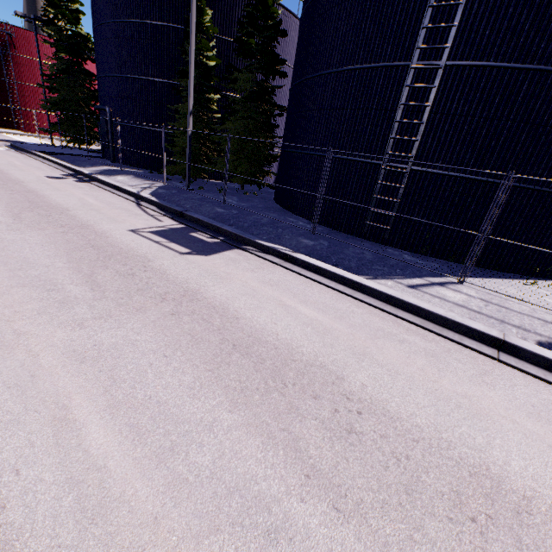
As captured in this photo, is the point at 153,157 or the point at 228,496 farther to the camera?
the point at 153,157

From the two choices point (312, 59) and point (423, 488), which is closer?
point (423, 488)

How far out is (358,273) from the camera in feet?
27.1

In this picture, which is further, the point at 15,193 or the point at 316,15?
the point at 316,15

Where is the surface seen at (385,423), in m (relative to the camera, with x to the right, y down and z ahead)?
(1.33, 1.78, 3.33)

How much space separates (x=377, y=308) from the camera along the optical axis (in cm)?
608

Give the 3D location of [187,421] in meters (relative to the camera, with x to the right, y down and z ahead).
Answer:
(-0.95, 1.56, 2.96)

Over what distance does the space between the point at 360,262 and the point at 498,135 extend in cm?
589

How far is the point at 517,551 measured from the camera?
7.68 feet

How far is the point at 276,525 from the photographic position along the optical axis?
2.24 metres

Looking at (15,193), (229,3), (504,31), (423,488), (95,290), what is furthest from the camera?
(229,3)

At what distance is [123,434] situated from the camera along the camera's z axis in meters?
2.72

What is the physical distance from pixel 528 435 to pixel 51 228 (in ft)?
34.6

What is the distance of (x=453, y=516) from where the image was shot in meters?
2.51

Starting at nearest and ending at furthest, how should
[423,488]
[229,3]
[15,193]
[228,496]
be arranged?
[228,496] < [423,488] < [15,193] < [229,3]

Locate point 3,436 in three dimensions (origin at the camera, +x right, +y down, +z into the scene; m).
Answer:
(-2.50, 1.47, 2.53)

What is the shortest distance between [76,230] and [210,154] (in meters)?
13.6

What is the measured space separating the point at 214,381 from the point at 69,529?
1729 mm

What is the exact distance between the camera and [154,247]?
288 inches

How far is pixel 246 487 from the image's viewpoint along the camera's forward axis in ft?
8.07

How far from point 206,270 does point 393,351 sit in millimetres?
4329

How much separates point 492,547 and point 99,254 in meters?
7.76

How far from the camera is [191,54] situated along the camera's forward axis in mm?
13484
